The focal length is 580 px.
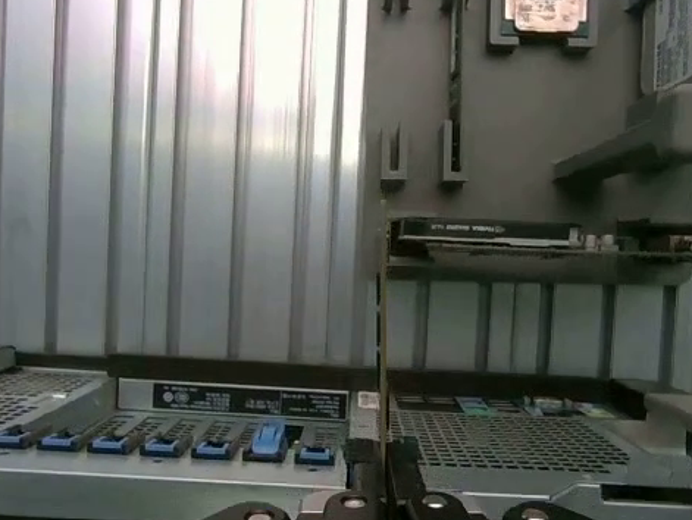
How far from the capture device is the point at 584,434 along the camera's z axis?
0.282 meters

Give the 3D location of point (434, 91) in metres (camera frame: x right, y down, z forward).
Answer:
(0.054, -0.103, 0.359)

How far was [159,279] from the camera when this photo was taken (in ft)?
1.218

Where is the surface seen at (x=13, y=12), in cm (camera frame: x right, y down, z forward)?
(-21.3, -15.9, 37.6)

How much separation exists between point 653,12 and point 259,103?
0.242 metres

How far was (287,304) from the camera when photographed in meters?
0.369

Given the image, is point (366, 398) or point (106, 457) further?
point (366, 398)

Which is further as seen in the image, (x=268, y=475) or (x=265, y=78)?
(x=265, y=78)

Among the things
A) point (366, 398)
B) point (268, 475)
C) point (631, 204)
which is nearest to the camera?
point (268, 475)

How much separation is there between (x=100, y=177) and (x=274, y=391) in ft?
0.578

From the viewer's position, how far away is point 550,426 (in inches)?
11.48

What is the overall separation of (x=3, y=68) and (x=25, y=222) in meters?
0.100

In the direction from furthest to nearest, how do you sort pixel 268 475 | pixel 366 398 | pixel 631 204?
pixel 631 204 > pixel 366 398 > pixel 268 475

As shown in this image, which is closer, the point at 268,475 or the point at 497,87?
the point at 268,475

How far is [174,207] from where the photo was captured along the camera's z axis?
372 millimetres

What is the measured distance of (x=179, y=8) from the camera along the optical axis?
37.4cm

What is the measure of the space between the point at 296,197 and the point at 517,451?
203 millimetres

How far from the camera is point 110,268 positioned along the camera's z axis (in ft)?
1.222

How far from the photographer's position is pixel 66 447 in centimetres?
22.2

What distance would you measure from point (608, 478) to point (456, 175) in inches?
7.18

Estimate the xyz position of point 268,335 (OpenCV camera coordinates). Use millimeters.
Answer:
(-49, 48, 368)

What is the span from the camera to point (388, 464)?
0.138m

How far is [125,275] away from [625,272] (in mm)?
317
